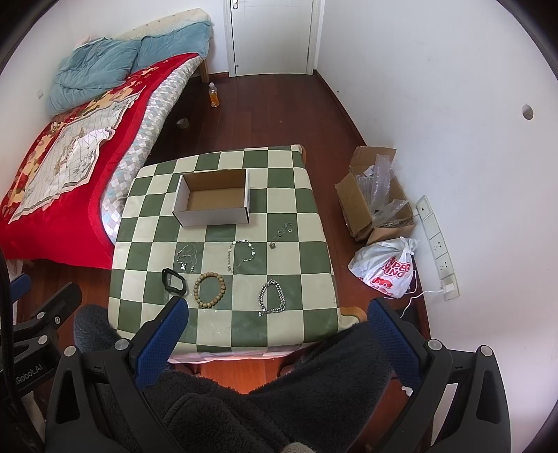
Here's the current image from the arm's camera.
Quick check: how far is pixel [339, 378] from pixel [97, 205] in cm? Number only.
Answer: 74.9
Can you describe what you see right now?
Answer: I see a bedroom with a low checkered table holding an open box and several bracelets, beside a bed with a red cover, with a cardboard box and a plastic bag on the floor and gripper parts along the bottom.
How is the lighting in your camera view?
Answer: Bright and fairly even
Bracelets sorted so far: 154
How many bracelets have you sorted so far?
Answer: 154 bracelets
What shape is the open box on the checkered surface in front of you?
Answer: Rectangular
